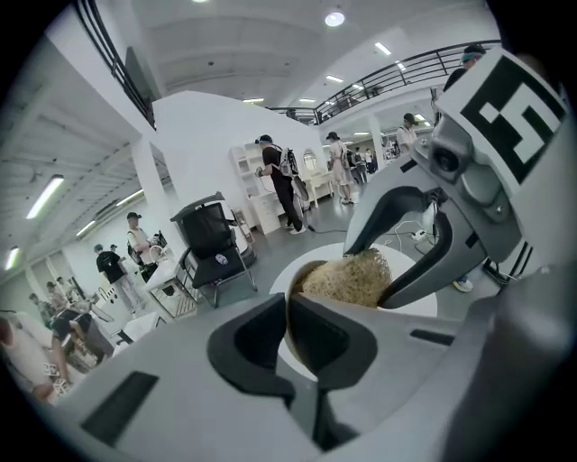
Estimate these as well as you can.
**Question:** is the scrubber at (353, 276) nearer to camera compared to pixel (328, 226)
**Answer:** yep

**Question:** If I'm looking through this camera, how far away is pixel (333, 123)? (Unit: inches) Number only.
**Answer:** 190.3

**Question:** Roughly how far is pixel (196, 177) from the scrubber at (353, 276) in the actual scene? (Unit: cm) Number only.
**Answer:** 316.3

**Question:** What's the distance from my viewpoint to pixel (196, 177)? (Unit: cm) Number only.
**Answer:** 236.8

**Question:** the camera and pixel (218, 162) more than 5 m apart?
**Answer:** nope

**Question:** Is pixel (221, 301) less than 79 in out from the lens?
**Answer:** yep

